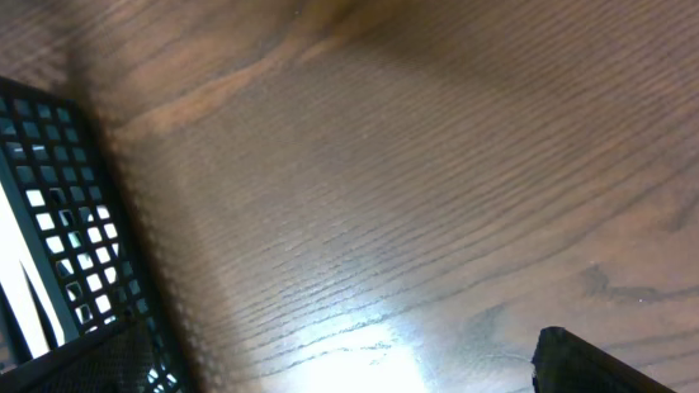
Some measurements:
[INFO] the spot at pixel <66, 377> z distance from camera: 69 mm
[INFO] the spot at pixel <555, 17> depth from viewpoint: 226 mm
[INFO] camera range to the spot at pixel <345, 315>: 253 mm
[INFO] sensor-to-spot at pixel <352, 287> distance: 251 mm
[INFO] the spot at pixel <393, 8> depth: 234 mm
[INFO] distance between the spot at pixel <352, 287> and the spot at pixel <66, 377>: 190 mm
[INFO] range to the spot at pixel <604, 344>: 239 mm
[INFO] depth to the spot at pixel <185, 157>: 254 mm
